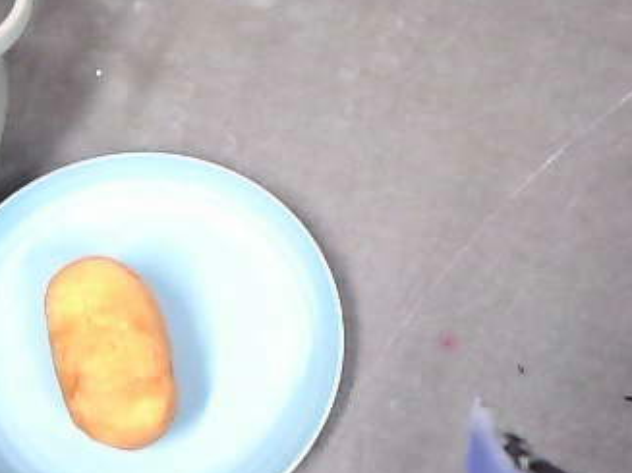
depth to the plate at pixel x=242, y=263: 45.2 cm
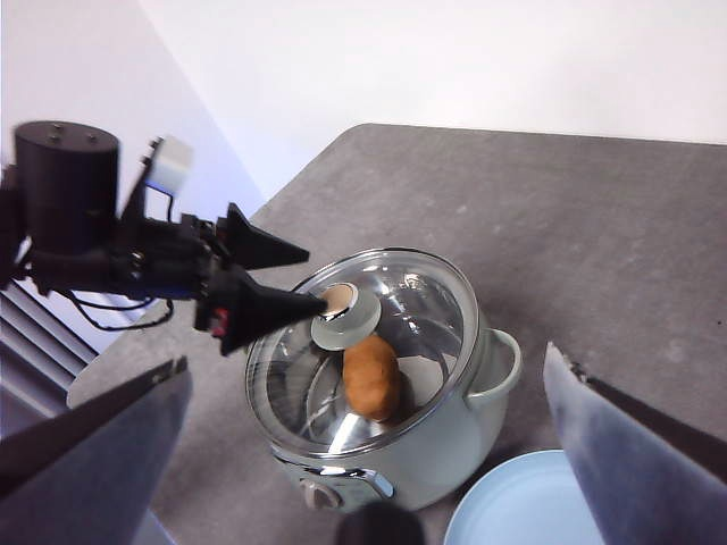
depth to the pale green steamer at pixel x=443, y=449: 43.2 cm
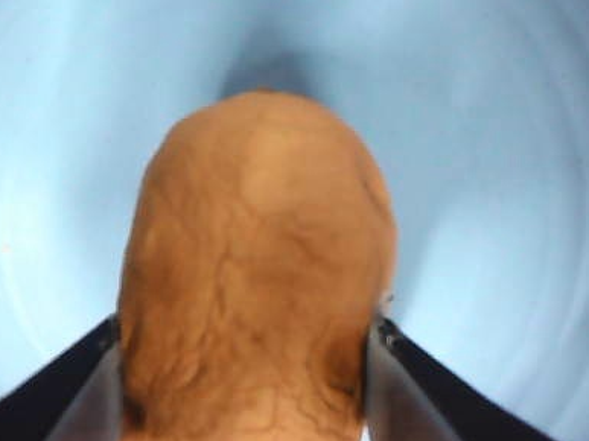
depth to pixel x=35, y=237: 15.7 cm
